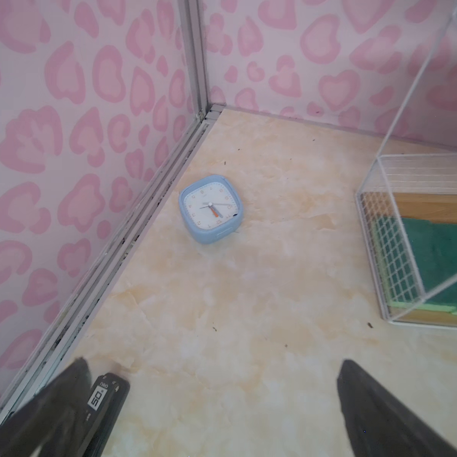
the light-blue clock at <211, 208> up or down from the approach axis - down
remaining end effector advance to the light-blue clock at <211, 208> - 31 cm
